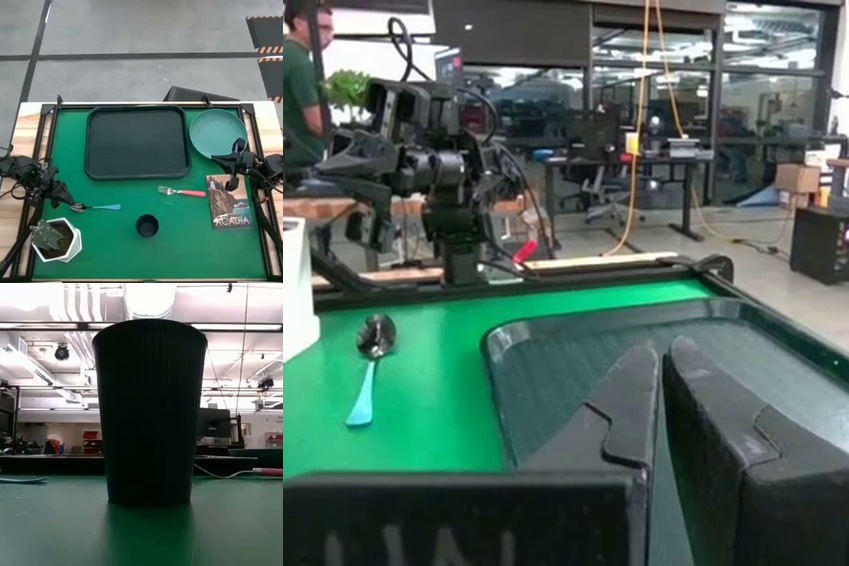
<question>Who's farther from the camera here, pixel (604, 54) or pixel (410, 93)? Reply in plain English.</question>
<answer>As for pixel (604, 54) and pixel (410, 93), the farther away is pixel (604, 54).</answer>
<question>What is the direct line distance between pixel (725, 193) and pixel (410, 93)? [feet] Reply in plain English.</question>
<answer>A straight line from pixel (725, 193) to pixel (410, 93) would be 18.0 feet long.</answer>
<question>Check whether pixel (788, 250) lies at a greater depth than pixel (725, 193). True or false?</question>
<answer>false</answer>
<question>Distance of pixel (419, 208) from the lens? [feet] Reply in plain English.</question>
<answer>In camera coordinates, pixel (419, 208) has a depth of 2.4 feet.</answer>
<question>How far away from the viewer does pixel (670, 130) sit? [feet] Reply in plain English.</question>
<answer>The camera sees pixel (670, 130) at a depth of 17.0 feet.</answer>
<question>distance from camera to pixel (593, 151)? [feet] Reply in plain English.</question>
<answer>The camera is separated from pixel (593, 151) by 15.2 feet.</answer>
